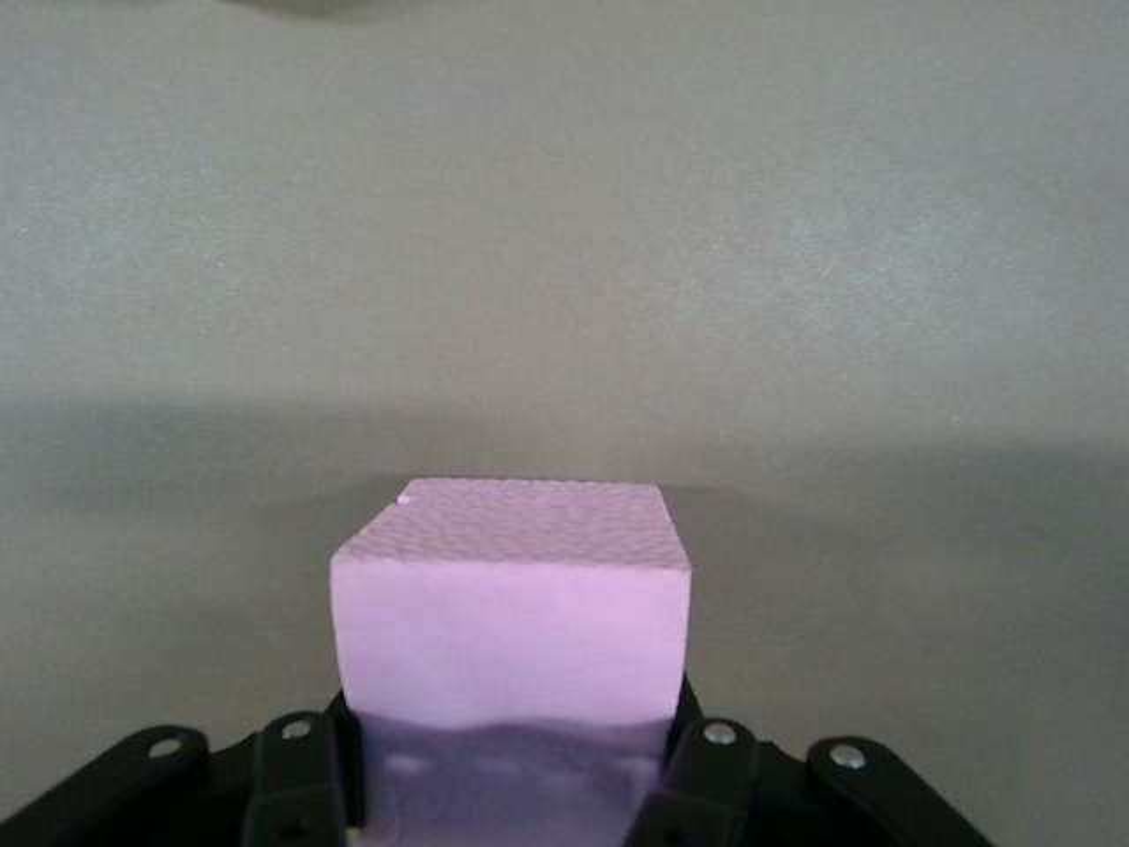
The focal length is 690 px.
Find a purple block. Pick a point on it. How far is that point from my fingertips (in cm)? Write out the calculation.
Where the fingertips would meet: at (527, 689), depth ≈ 16.4 cm
Purple block: at (512, 613), depth ≈ 11.7 cm
Forward = object depth − fingertip depth = 11.7 − 16.4 = -4.7 cm
Right of the fingertips ≈ 0.0 cm
Down from the fingertips ≈ -3.1 cm
Total distance = √(forward² + right² + down²) = √((-4.7)² + 0.0² + (-3.1)²) = 5.6 cm
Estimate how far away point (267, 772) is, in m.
0.10
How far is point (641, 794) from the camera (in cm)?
12.5
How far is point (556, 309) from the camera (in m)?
0.19
